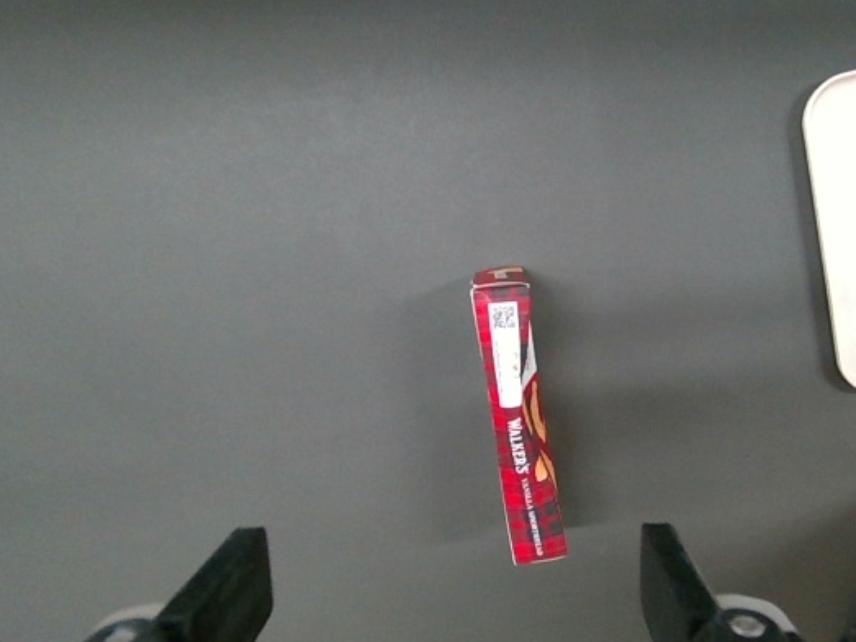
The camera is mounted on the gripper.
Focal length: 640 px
- wrist frame vert delta from the tool axis to the box at (x=501, y=300): 0.9 inches up
- the box at (x=501, y=300) sideways correction: 0.7 inches to the right
- sensor-to-box at (x=501, y=300) distance: 17.3 inches
